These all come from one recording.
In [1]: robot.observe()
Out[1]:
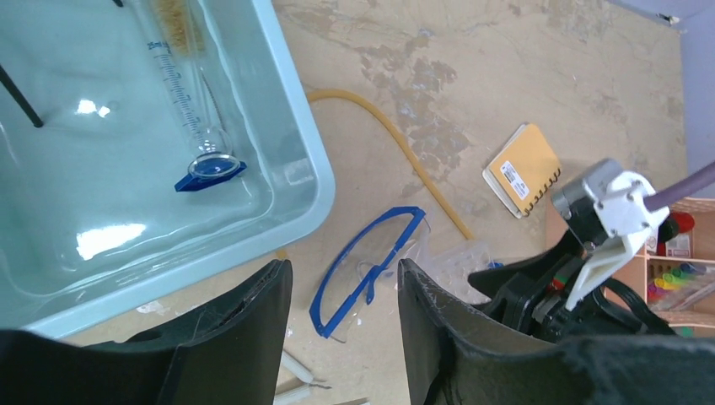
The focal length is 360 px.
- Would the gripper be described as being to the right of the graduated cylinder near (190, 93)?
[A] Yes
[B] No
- [A] Yes
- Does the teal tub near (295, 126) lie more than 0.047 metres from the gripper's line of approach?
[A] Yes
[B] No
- [B] No
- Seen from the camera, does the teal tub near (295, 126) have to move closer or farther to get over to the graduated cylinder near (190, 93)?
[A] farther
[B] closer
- [A] farther
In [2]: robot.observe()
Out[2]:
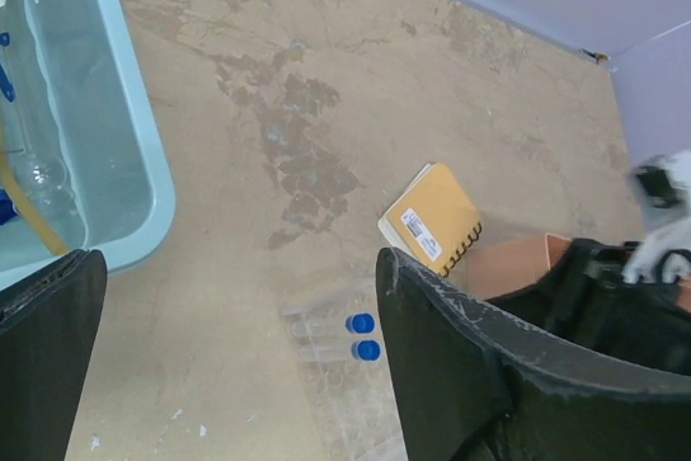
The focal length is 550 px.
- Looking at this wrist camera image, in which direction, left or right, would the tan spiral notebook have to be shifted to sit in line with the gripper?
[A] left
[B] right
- [A] left
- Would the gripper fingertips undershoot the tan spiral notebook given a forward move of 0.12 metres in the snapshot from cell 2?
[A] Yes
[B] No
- [A] Yes
